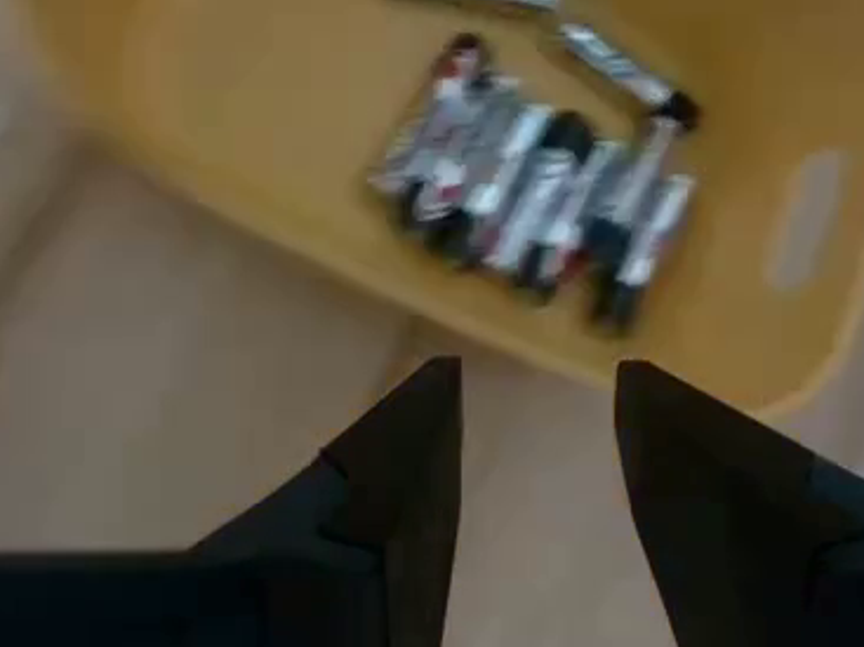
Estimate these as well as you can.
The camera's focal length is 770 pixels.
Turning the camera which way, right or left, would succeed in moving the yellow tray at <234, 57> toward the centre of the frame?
left

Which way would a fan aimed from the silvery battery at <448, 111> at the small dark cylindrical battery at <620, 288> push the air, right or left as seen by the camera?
right

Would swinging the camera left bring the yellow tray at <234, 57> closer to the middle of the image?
yes

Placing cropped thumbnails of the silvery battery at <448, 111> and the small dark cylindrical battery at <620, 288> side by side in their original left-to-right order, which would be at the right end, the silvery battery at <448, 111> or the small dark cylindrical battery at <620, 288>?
the small dark cylindrical battery

